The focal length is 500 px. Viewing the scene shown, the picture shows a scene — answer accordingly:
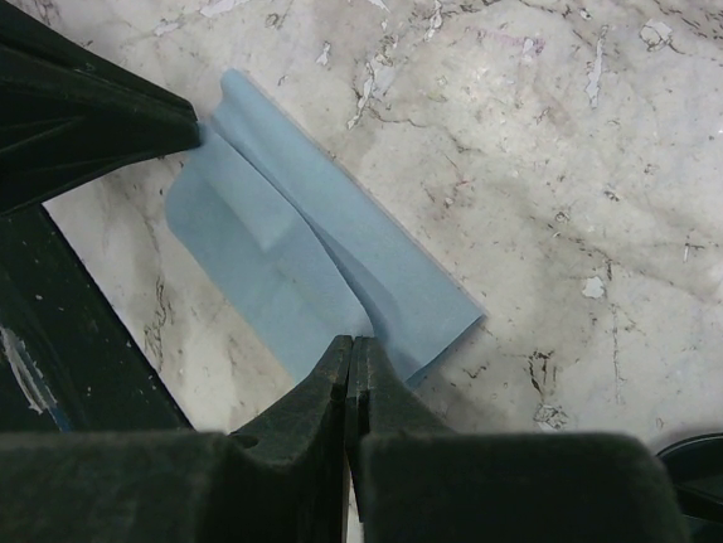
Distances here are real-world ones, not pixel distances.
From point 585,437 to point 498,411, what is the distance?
0.417 feet

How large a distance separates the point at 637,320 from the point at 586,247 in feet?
0.082

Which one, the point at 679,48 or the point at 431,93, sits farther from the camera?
the point at 431,93

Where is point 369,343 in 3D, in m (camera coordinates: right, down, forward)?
(0.002, 0.020, 0.137)

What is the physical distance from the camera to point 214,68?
210mm

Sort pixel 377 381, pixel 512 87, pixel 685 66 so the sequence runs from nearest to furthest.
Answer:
pixel 377 381 < pixel 685 66 < pixel 512 87

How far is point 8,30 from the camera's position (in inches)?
5.69

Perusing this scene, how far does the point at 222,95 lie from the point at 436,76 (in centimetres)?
9.2

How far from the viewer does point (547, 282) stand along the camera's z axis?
148 millimetres

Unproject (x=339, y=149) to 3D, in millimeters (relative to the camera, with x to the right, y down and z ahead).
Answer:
(-8, -44, 182)

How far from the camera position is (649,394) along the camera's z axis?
13.4 cm

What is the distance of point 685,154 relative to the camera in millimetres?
133

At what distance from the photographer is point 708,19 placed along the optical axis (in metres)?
0.132

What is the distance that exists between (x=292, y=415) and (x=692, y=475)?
10.8 centimetres

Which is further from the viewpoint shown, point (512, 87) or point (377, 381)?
point (512, 87)

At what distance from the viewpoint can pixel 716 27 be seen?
0.429ft

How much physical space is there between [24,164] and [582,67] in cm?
18.2

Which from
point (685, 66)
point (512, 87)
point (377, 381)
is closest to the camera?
point (377, 381)

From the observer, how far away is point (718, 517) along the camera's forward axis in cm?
11.8

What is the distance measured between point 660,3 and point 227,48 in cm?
15.7

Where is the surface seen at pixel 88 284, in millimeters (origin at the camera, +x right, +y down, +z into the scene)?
(-133, 6, 244)

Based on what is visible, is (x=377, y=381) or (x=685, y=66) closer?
(x=377, y=381)

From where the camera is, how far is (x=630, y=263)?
13.8 centimetres
